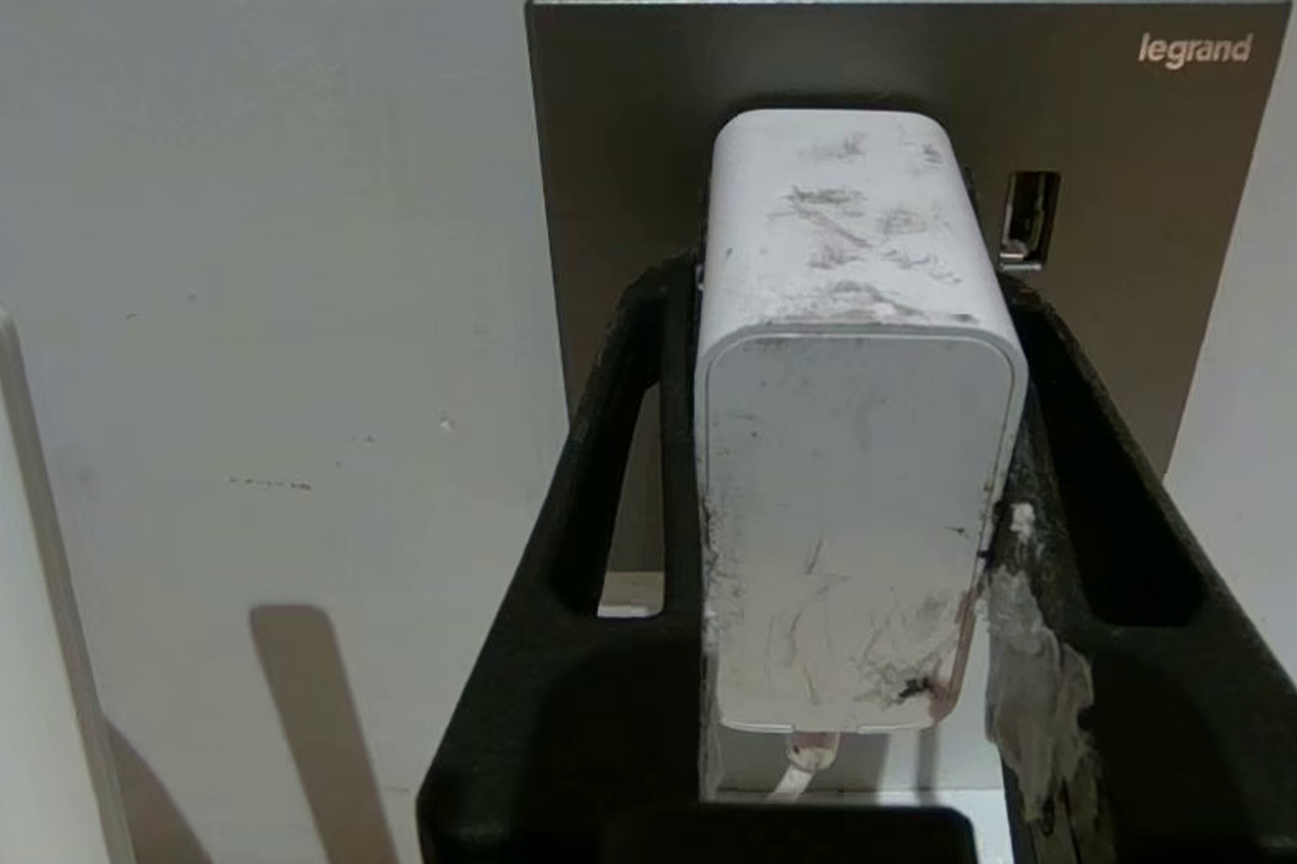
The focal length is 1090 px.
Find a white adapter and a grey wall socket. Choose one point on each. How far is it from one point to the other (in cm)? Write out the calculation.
White adapter: pixel (859, 427), depth ≈ 10.1 cm
Grey wall socket: pixel (904, 63), depth ≈ 12.0 cm
Gap across the image ≈ 4.0 cm
Depth gap = 12.0 - 10.1 = 1.9 cm
Distance = sqrt(gap across the image^2 + depth gap^2) = sqrt(4.0^2 + 1.9^2) = 4.4 cm
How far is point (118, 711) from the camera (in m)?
0.193
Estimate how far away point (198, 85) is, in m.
0.132
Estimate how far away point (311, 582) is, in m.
0.176
